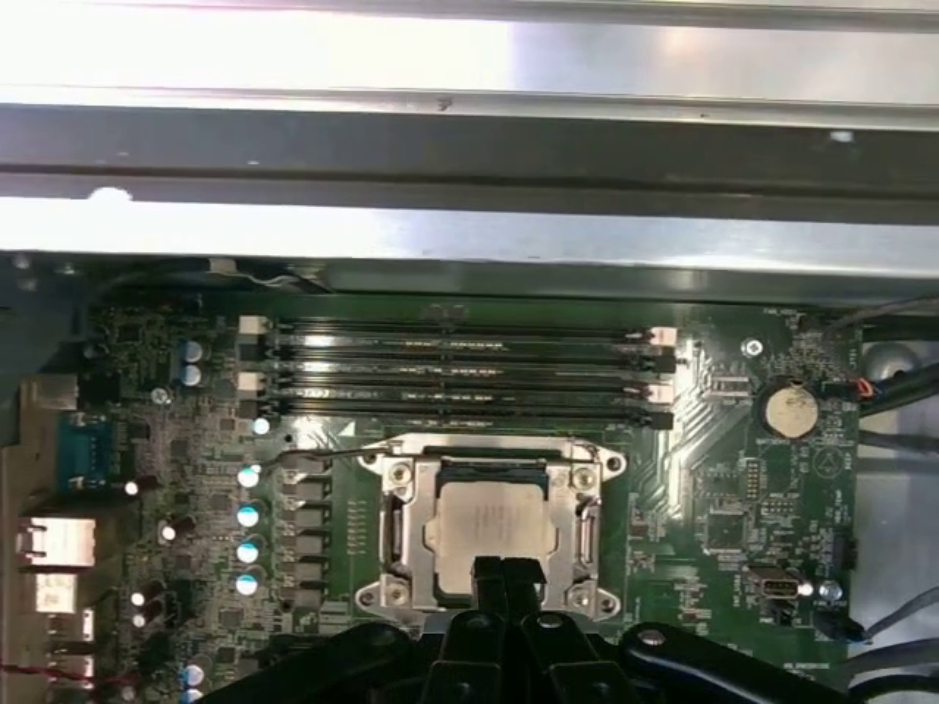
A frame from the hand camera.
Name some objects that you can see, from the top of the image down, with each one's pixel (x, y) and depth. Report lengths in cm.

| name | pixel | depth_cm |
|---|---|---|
| black memory slot | [389, 332] | 22.7 |
| cylindrical capacitor | [191, 352] | 22.3 |
| black memory slot | [477, 365] | 22.6 |
| cylindrical capacitor | [191, 376] | 22.1 |
| black cable | [897, 401] | 23.6 |
| black memory slot | [443, 412] | 22.7 |
| black cable | [925, 445] | 24.3 |
| cylindrical capacitor | [141, 484] | 22.1 |
| green motherboard | [728, 519] | 22.9 |
| cylindrical capacitor | [179, 527] | 22.1 |
| cylindrical capacitor | [154, 588] | 22.5 |
| cylindrical capacitor | [151, 610] | 22.2 |
| cylindrical capacitor | [192, 675] | 22.5 |

